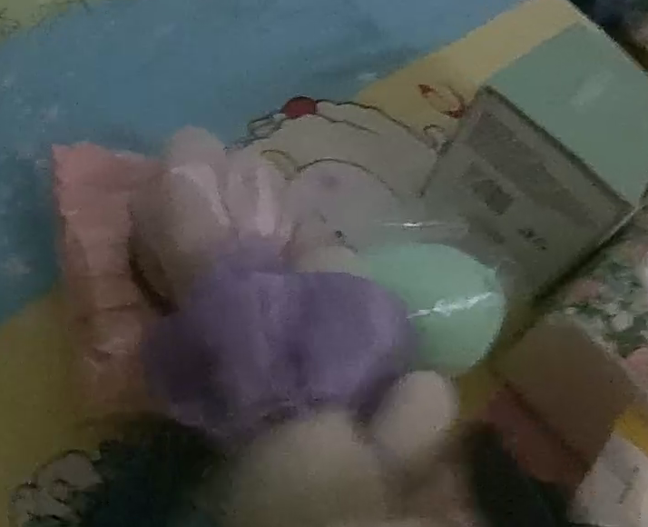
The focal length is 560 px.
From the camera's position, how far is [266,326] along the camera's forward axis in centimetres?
11.1

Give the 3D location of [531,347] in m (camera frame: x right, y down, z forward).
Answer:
(0.066, 0.026, 0.169)

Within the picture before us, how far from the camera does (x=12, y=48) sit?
0.22 meters

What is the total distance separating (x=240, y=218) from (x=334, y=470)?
0.09 metres

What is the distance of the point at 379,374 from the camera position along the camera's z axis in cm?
11.3

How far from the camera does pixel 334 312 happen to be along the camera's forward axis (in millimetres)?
113

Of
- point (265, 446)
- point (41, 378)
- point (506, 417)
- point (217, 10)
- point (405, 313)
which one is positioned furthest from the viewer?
point (217, 10)

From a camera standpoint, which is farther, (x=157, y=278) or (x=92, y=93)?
(x=92, y=93)

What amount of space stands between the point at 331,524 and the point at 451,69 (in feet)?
0.78

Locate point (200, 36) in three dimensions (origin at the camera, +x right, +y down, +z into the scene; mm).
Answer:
(-58, -106, 243)

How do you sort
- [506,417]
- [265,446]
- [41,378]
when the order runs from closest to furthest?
[265,446] < [41,378] < [506,417]

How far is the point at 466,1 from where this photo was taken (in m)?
0.31

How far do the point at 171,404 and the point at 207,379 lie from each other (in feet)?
0.04

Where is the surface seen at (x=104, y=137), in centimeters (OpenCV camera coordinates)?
(-8.6, -5.0, 20.6)

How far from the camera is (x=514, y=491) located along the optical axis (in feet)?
0.28

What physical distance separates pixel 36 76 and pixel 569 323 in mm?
230

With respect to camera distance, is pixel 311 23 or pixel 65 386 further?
pixel 311 23

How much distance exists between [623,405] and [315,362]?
104 millimetres

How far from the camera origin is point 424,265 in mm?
160

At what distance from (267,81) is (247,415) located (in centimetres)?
17.2

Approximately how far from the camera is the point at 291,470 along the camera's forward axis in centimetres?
9.9

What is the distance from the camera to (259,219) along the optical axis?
0.545ft
